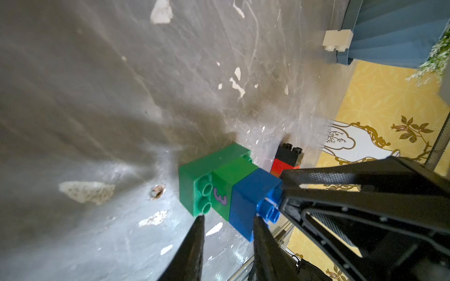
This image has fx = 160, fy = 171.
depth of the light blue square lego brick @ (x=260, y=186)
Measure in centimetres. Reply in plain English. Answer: Estimated at 11.1 centimetres.
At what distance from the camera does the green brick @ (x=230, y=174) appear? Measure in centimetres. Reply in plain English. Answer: Somewhere near 11.7 centimetres.
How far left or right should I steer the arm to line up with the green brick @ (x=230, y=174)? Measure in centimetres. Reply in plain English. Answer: Roughly 0.3 centimetres to the right for the green brick @ (x=230, y=174).
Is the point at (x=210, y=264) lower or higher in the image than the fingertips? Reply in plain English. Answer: The point at (x=210, y=264) is lower in the image.
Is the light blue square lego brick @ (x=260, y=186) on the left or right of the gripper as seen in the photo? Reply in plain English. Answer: Looks like right.
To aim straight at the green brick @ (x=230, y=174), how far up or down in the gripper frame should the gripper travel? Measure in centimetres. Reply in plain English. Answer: Nudge it 1.2 centimetres up.
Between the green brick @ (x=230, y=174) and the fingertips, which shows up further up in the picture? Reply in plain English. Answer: The green brick @ (x=230, y=174) is further up in the picture.
